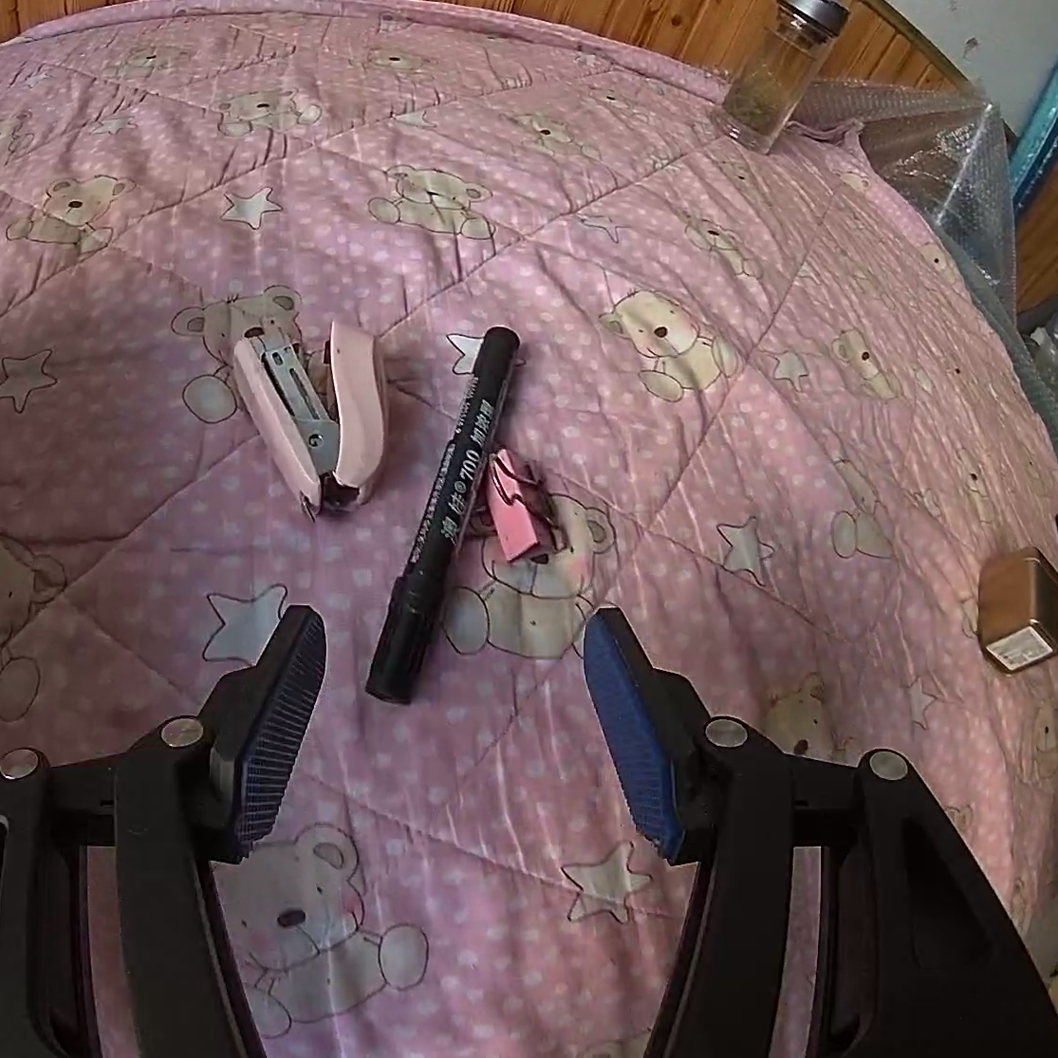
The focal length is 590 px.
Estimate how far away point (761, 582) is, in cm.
19.5
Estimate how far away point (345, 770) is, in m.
0.14
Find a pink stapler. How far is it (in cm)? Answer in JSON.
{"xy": [324, 435], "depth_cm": 16.3}
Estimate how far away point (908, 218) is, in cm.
47.8
